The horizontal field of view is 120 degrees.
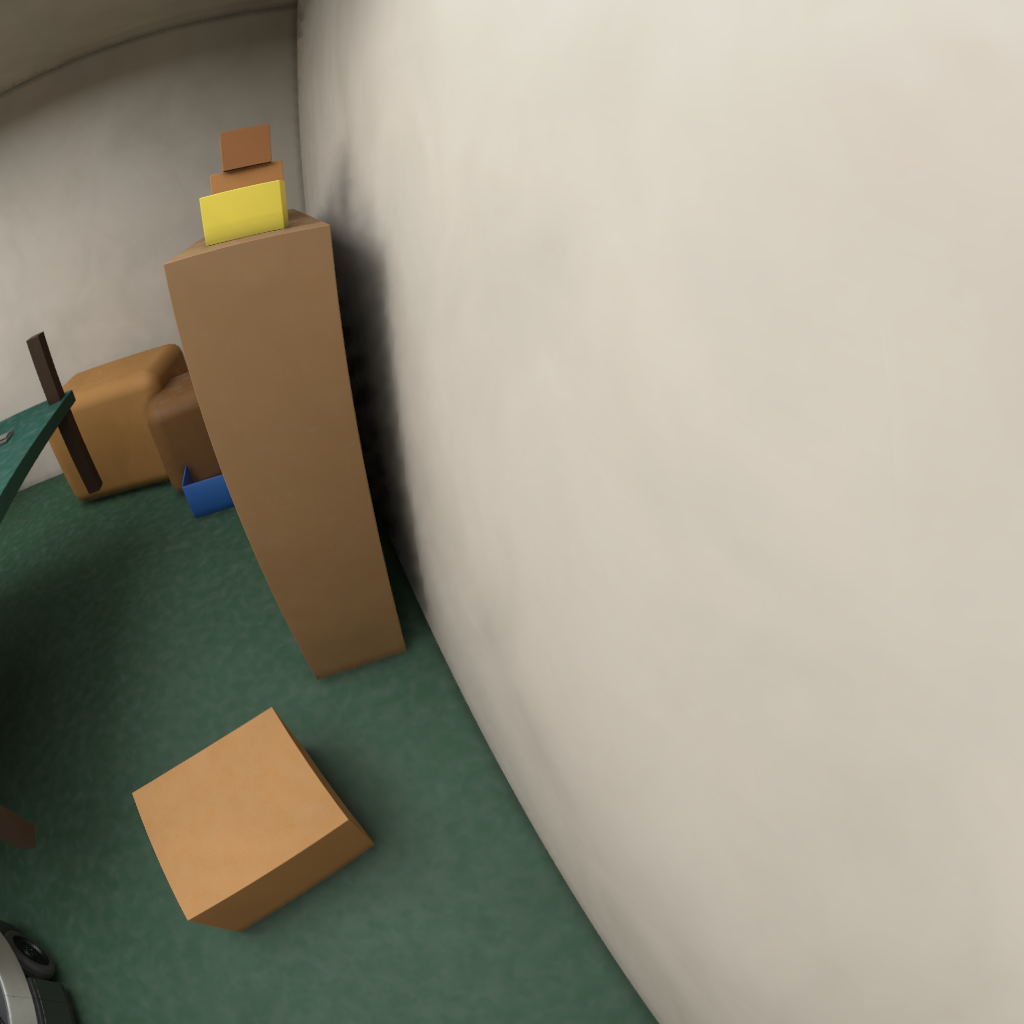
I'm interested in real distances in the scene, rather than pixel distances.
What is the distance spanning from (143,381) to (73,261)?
1032mm

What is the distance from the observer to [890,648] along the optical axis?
17.3 cm

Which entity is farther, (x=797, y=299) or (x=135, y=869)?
(x=135, y=869)

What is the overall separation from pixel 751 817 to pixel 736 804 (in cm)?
1.8

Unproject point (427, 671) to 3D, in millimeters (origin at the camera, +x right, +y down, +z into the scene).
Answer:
(-255, 481, 1405)

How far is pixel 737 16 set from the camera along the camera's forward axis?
0.124 m

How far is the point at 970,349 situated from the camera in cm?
11.2

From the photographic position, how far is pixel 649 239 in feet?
0.805

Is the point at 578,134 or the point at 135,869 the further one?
the point at 135,869

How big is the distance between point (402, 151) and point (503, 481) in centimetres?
51.7

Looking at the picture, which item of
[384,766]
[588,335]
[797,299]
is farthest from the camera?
[384,766]

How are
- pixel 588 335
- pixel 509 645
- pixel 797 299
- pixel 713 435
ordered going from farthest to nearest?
pixel 509 645 → pixel 588 335 → pixel 713 435 → pixel 797 299

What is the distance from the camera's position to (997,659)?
12.0 cm

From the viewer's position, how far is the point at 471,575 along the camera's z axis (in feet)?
2.734

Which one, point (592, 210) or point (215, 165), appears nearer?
point (592, 210)

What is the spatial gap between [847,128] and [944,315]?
8.4cm

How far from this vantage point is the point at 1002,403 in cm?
10.6

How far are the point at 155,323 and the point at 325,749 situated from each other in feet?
8.232

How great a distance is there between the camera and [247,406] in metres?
0.821

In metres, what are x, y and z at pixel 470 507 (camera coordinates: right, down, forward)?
(-0.062, -0.007, 0.723)

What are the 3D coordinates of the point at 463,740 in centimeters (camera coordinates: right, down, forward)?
(-13.3, 62.5, 123.2)

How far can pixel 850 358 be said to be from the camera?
16.2 centimetres

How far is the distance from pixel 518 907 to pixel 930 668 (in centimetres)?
112.9
